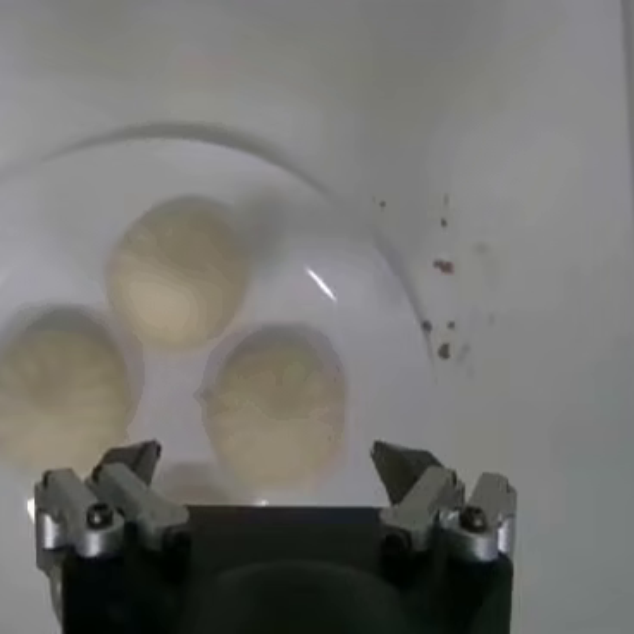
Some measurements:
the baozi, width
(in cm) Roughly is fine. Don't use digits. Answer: Eight centimetres
